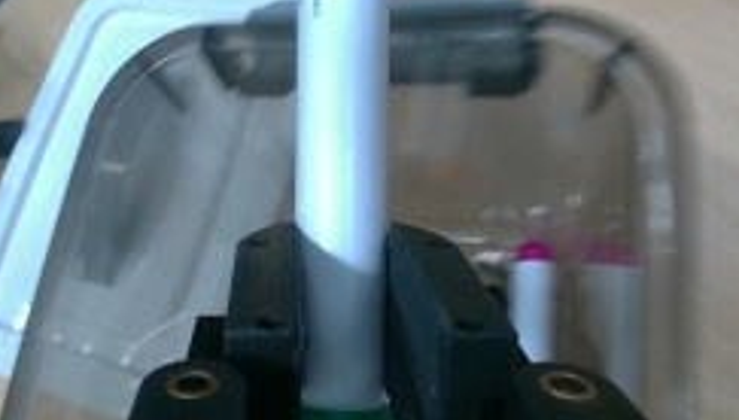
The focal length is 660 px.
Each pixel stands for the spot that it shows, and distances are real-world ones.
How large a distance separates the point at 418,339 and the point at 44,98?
1.150ft

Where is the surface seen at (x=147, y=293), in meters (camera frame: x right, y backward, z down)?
(-0.108, -0.310, 0.041)

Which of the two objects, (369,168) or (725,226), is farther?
(725,226)

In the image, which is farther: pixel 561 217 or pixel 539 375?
pixel 561 217

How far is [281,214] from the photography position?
311mm

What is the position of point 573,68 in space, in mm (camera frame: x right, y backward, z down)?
(52, -182, -36)

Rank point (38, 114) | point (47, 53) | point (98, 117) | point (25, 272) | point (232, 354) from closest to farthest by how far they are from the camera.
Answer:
point (232, 354)
point (98, 117)
point (25, 272)
point (38, 114)
point (47, 53)

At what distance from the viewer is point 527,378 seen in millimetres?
76

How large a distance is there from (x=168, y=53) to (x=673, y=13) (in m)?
0.23

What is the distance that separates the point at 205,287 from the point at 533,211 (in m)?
0.15

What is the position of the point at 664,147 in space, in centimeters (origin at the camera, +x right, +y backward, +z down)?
(6.5, -15.9, -1.4)

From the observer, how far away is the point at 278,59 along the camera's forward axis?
0.21 metres

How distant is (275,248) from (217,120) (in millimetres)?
248

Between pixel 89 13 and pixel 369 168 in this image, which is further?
pixel 89 13

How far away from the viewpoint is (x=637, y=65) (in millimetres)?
169

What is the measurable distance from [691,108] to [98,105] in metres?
0.24

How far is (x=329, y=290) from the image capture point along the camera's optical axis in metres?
0.10

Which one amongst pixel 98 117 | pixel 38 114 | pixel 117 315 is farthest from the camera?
pixel 38 114

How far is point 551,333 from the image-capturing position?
0.26m

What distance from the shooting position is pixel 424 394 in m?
0.08

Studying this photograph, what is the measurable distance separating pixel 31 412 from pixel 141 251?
0.15m

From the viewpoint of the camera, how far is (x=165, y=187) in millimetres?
328

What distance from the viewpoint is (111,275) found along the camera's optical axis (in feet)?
1.04
